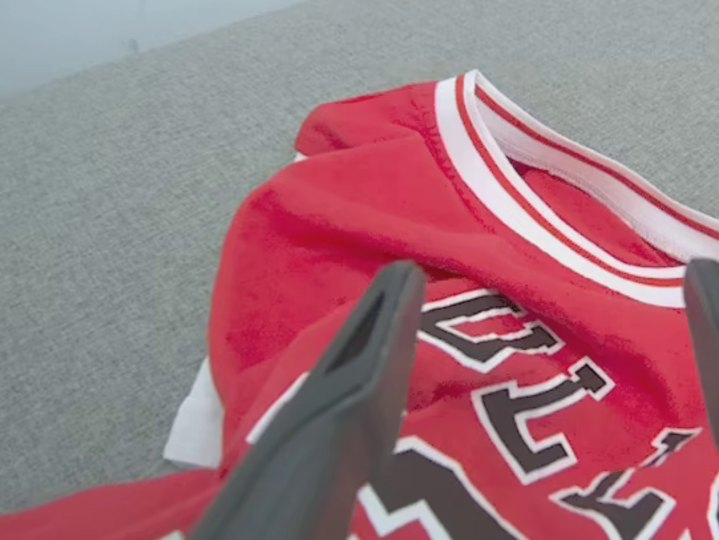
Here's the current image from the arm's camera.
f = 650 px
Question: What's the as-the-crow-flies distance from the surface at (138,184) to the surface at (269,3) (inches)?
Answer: 12.7 inches

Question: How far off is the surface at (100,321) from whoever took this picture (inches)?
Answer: 9.5 inches

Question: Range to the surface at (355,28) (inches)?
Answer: 14.4 inches

